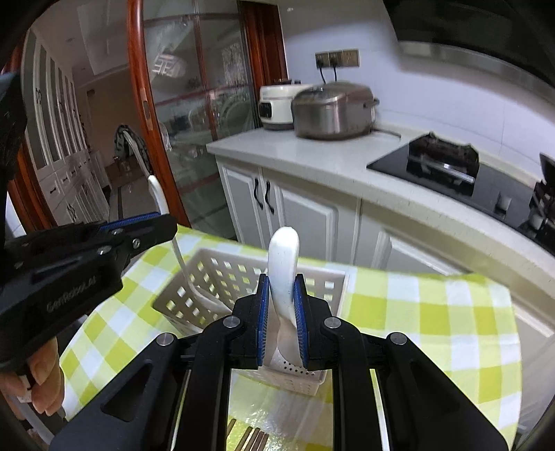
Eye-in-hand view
The depth at the point at [239, 280] is 215mm.
The depth of the point at [332, 249] is 630mm.
The vector from the point at [170, 80] to the point at [445, 206] has a length of 1190mm.
The segment joining the point at [332, 249] and the point at [239, 280] has a length of 462mm.
For the point at [170, 80] versus the point at [106, 152], closer to the camera is the point at [170, 80].
distance from the point at [193, 213] to the point at [452, 227] is roughly 1222mm
The range from the camera to the point at [445, 206] is 303mm.
